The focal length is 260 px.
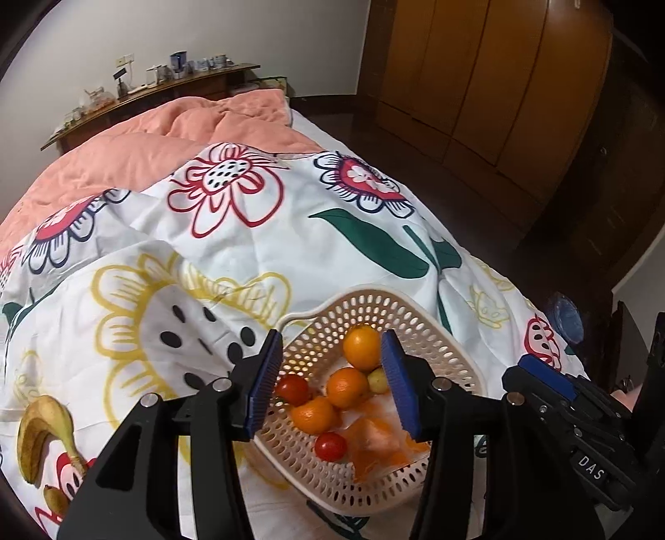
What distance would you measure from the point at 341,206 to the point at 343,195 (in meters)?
0.10

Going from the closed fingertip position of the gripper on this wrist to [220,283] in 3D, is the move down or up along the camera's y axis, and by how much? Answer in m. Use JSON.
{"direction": "up", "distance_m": 0.023}

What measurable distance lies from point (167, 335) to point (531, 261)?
1.88 m

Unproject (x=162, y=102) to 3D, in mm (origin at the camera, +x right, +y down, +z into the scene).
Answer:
(-1367, -1385, 1400)

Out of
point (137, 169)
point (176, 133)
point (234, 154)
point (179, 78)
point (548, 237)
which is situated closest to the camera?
point (234, 154)

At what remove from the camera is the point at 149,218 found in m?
0.27

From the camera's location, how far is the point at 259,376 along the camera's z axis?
0.08 metres

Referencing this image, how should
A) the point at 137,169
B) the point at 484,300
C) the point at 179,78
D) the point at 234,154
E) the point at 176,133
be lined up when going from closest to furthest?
the point at 484,300
the point at 234,154
the point at 137,169
the point at 176,133
the point at 179,78

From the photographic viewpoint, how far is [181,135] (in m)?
0.60

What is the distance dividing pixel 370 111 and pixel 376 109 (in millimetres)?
691

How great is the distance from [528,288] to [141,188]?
1.80 m

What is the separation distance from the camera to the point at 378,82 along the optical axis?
7.510 ft

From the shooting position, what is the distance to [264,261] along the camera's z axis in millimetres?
288

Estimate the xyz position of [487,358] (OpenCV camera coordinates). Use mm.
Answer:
(181, 99, 242)

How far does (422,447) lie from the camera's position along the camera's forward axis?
0.542 ft

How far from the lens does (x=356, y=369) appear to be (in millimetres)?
215

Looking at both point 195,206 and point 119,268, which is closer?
point 119,268

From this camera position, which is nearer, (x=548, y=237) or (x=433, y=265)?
(x=433, y=265)

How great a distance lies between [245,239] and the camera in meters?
0.29

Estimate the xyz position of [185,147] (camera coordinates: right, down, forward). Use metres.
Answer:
(-0.297, -0.258, 0.422)

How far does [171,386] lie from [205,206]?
24.9 cm

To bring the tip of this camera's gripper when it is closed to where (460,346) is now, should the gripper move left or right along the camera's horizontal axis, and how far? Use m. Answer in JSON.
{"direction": "right", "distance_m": 0.102}

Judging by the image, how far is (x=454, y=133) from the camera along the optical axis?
140.2 cm

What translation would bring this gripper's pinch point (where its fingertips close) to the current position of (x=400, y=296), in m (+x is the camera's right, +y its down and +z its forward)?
(0.054, -0.016, 0.061)

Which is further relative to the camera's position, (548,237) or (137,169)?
(548,237)

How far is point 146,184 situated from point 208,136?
300 mm

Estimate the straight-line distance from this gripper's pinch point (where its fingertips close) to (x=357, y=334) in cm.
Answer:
9.7
